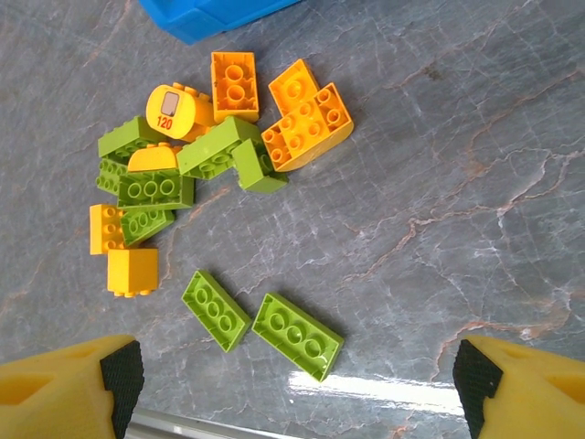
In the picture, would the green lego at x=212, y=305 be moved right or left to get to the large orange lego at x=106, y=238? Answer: Left
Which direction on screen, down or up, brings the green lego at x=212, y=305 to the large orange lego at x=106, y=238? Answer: Up
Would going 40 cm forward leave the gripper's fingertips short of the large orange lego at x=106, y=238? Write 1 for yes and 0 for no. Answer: 0
